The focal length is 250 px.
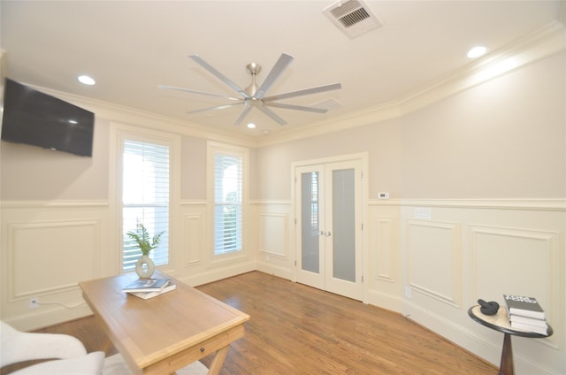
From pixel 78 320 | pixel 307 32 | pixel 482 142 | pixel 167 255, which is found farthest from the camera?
pixel 167 255

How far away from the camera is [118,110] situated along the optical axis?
341 cm

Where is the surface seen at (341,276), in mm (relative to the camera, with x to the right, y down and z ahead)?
(924, 1397, 3877)

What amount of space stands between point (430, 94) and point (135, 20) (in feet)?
9.80

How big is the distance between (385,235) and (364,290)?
866mm

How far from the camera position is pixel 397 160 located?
3338 mm

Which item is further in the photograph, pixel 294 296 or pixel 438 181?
pixel 294 296

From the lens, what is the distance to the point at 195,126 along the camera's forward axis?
4230mm

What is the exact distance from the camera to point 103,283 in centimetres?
242

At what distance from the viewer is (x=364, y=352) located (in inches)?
94.6

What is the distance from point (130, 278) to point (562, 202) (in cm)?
385

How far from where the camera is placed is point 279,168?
4840mm

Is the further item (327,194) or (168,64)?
(327,194)

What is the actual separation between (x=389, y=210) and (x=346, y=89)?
1697mm

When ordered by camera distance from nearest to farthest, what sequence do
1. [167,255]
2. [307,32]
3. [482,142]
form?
[307,32]
[482,142]
[167,255]

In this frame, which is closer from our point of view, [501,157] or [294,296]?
[501,157]

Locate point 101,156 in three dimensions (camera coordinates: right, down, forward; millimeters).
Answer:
(-2418, -418, 3281)

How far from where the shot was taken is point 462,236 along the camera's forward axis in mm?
2520

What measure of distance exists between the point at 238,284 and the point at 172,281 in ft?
6.81

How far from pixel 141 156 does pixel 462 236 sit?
4.21 metres

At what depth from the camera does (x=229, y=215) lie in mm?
4785

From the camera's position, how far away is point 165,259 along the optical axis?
3842 millimetres

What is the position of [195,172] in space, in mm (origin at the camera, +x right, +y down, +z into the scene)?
(-1522, -268, 4266)
